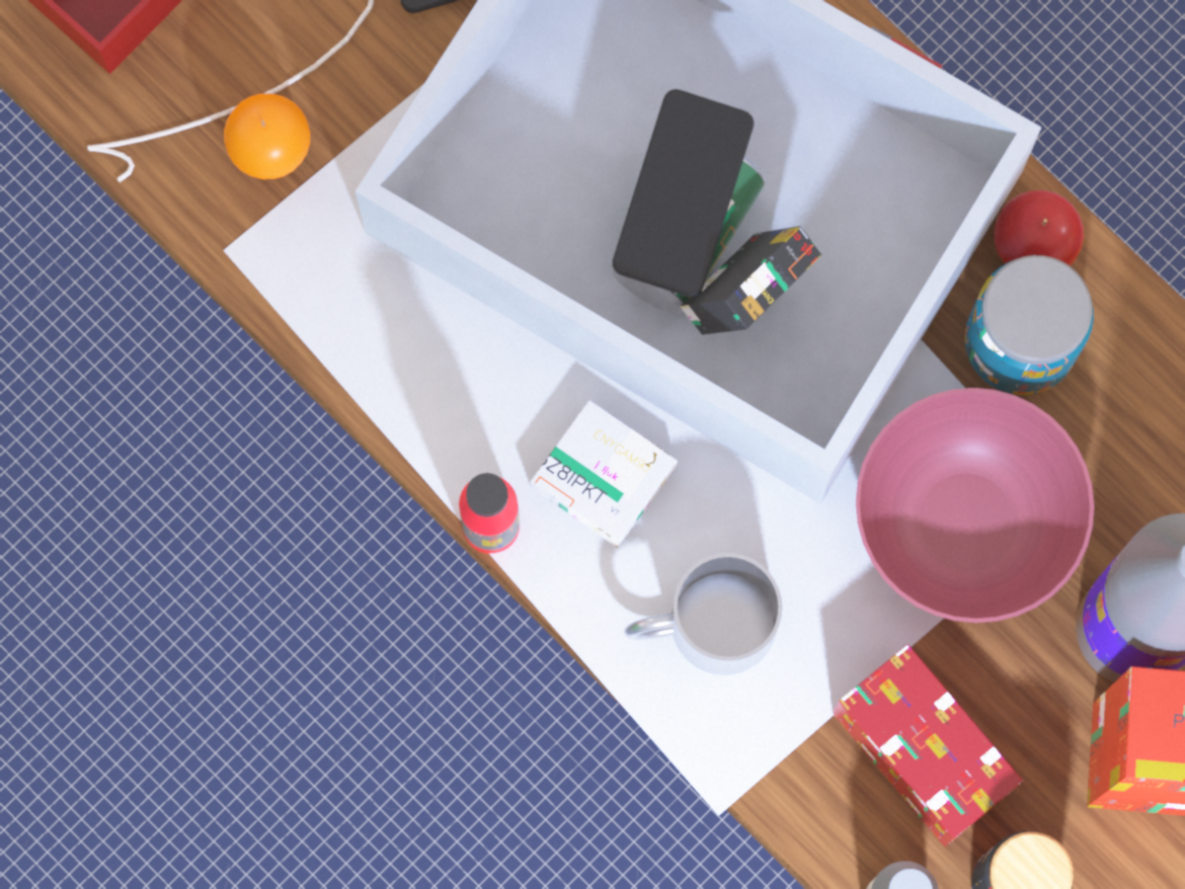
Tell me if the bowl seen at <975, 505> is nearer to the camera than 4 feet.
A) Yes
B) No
B
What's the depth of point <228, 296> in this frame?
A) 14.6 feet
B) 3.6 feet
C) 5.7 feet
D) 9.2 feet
D
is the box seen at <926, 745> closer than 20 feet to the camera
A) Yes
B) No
A
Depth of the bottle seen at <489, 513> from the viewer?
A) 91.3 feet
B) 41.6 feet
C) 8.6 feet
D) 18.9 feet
C
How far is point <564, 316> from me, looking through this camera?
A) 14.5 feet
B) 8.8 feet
B
